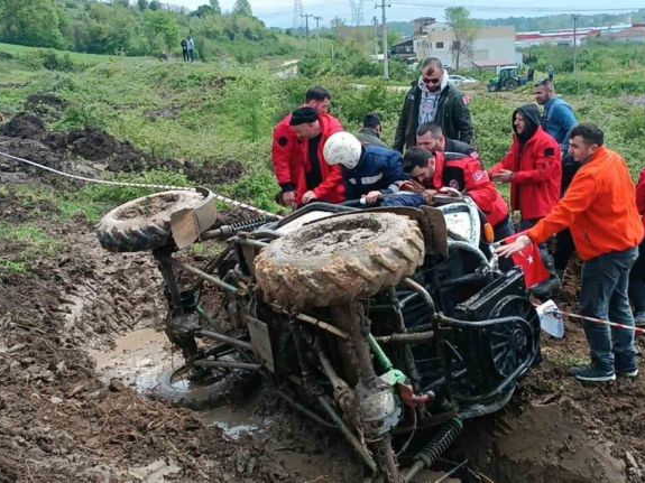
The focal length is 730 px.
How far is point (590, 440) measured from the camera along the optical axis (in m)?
4.50

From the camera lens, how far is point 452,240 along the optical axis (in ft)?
14.2

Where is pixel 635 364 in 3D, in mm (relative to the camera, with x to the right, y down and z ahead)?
(2236, 882, 5181)

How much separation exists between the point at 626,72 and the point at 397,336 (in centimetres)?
4601

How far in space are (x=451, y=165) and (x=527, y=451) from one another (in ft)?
7.51

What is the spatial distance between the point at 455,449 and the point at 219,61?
46697 millimetres

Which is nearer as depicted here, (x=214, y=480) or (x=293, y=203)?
(x=214, y=480)

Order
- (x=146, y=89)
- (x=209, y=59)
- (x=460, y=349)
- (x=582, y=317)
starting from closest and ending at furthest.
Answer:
1. (x=460, y=349)
2. (x=582, y=317)
3. (x=146, y=89)
4. (x=209, y=59)

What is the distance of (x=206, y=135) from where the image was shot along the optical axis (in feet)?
62.3

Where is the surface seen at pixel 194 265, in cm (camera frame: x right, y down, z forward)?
(-135, 25, 781)

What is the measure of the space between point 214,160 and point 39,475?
35.4 ft

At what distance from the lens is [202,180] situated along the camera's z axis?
12.3m

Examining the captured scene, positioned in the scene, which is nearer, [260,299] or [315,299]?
[315,299]

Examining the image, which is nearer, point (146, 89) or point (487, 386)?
point (487, 386)

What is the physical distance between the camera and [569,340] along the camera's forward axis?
5999 mm

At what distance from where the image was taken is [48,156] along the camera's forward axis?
14.1 meters

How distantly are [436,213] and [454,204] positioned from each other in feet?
3.19

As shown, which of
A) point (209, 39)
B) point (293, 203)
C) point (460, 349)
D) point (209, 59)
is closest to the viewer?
point (460, 349)

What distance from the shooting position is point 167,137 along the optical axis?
17848 millimetres

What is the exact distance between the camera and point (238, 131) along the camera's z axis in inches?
773

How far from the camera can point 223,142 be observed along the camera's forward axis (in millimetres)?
17480

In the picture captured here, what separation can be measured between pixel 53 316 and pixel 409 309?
3.56 m

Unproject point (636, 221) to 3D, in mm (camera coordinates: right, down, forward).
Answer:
(2162, -139, 4991)
